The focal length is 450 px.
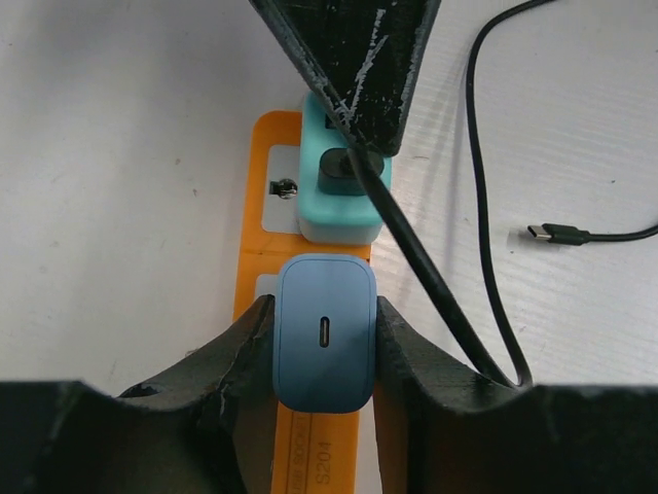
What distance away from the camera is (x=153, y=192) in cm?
22.5

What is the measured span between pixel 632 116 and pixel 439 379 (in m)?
0.220

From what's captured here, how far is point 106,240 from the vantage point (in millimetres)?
220

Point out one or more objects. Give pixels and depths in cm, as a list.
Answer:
- teal cube charger (336,211): 14.5 cm
- slate-blue flat charger (323,329): 13.2 cm

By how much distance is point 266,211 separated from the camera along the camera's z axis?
0.184 meters

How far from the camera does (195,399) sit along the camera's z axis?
0.204ft

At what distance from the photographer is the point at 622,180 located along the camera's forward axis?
0.697 ft

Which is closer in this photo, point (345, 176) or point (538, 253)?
point (345, 176)

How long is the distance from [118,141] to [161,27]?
72mm

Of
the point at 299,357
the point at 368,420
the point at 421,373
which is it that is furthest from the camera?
the point at 368,420

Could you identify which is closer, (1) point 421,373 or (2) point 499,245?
(1) point 421,373

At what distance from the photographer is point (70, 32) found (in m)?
0.246

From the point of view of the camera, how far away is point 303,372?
0.127 meters

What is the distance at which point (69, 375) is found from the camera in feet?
0.677

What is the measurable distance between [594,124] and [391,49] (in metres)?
0.159

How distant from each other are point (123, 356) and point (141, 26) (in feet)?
0.597

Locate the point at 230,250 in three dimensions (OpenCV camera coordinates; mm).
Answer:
(-47, 1, 216)

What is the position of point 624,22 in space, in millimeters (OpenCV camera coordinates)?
(163, -123, 229)
